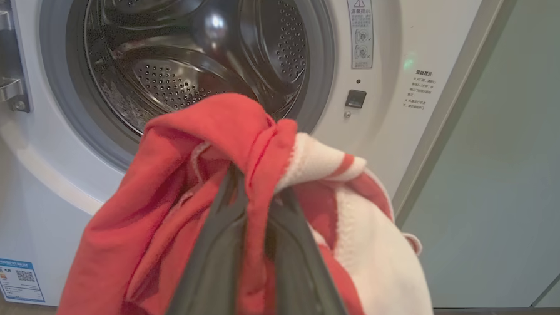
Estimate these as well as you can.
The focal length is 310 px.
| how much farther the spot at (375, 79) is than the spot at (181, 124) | 26.7 cm |
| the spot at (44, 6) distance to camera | 29.0 cm |
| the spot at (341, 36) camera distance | 33.8 cm |
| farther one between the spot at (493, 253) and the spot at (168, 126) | the spot at (493, 253) |
